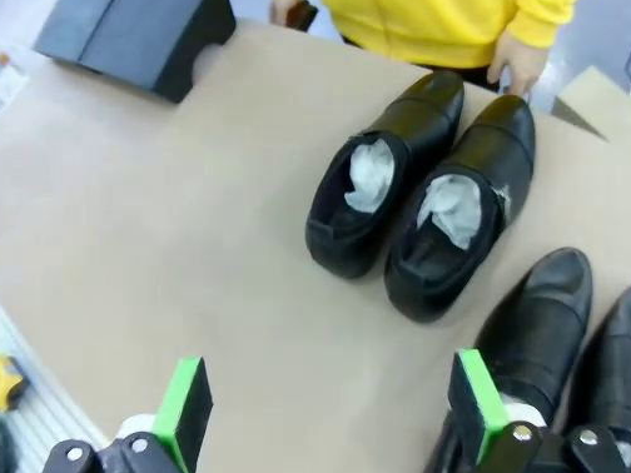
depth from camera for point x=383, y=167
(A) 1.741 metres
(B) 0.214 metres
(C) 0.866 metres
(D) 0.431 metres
(D) 0.431 metres
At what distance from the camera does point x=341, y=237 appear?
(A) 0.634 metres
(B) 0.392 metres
(B) 0.392 metres
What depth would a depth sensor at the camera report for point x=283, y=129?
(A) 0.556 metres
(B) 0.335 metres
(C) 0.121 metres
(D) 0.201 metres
(A) 0.556 metres
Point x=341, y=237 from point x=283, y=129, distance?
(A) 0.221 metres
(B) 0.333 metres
(A) 0.221 metres
